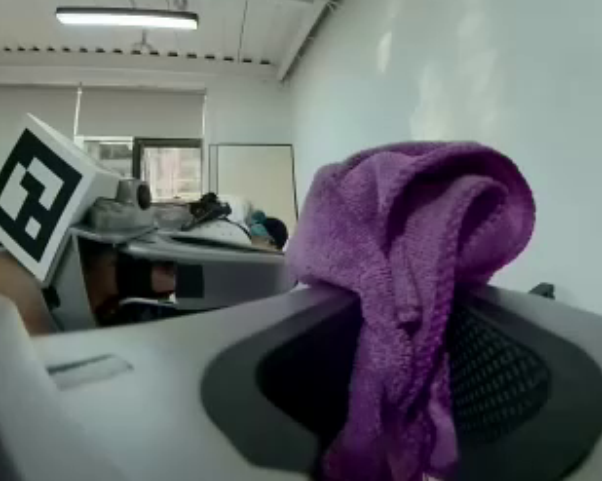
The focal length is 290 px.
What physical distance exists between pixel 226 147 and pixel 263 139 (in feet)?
1.62

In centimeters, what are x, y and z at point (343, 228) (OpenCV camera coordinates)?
(1.5, -0.4, 11.0)

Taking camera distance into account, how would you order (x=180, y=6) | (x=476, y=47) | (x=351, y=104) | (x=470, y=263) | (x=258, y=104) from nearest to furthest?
(x=470, y=263) < (x=476, y=47) < (x=351, y=104) < (x=180, y=6) < (x=258, y=104)

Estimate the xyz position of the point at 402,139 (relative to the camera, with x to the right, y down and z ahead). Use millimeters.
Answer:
(478, -485, 1329)

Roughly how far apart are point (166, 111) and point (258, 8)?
7.435 ft

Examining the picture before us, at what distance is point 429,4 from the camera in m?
0.92

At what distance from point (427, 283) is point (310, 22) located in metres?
3.00

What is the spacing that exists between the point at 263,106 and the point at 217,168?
41.01 inches

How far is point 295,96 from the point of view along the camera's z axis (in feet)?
11.96

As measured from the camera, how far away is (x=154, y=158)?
4.27 metres

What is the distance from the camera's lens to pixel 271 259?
20.4 centimetres

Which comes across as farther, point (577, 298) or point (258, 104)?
point (258, 104)

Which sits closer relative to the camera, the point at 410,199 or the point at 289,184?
the point at 410,199

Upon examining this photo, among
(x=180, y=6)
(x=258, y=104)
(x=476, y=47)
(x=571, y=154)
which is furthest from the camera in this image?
(x=258, y=104)

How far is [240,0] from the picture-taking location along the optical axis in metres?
2.34

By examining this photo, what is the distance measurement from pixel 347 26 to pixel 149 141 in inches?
135.71

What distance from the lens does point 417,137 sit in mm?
1193

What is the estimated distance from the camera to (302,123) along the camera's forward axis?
3266mm

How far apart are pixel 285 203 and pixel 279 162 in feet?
1.77

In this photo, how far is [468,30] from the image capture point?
2.454 feet

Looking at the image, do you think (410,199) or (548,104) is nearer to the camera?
(410,199)

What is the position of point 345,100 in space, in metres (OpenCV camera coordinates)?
(0.276, -0.997, 1.975)

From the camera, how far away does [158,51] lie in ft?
11.57
